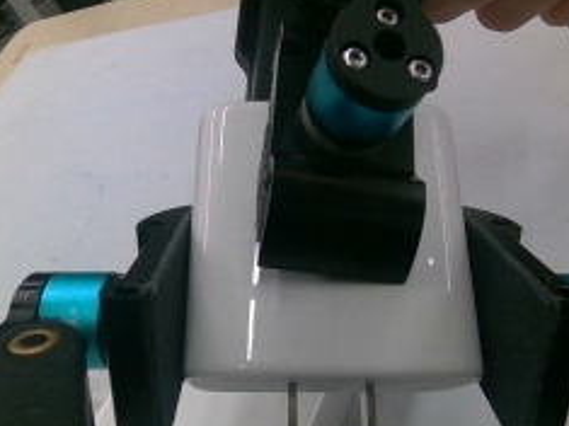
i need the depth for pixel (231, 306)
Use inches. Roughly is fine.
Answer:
3in
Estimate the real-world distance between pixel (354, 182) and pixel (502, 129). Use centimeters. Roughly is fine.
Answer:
23cm
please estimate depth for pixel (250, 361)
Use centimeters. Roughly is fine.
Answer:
8cm
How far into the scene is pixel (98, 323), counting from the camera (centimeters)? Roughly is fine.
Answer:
8cm
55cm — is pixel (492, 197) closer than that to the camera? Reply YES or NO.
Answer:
YES
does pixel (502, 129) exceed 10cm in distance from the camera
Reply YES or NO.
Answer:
YES
